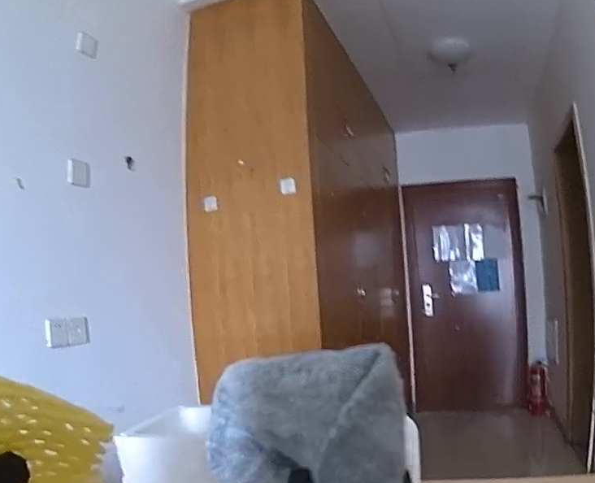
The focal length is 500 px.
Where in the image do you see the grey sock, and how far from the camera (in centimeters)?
(315, 428), 10.4 centimeters

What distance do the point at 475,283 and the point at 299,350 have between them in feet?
8.685

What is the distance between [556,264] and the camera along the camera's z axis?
10.590ft

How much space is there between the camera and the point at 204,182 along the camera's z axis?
7.180 ft

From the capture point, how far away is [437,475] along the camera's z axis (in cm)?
254.1

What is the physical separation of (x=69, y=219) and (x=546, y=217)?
3340mm

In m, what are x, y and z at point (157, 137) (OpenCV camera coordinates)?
(-0.595, -0.463, 2.046)

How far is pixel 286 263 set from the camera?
79.51 inches

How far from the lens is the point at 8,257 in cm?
126.3

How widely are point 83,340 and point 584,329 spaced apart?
2.794 metres

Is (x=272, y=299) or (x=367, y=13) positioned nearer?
(x=272, y=299)

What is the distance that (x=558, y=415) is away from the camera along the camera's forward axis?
317.9cm

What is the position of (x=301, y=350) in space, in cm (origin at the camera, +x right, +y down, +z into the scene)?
(1.3, 43.3, 196.5)

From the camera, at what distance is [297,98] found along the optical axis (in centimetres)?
208.2

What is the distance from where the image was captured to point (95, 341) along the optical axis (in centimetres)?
155.7

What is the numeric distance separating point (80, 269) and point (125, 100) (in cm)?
71.6

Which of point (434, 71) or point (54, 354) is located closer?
point (54, 354)

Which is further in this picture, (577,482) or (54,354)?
(54,354)
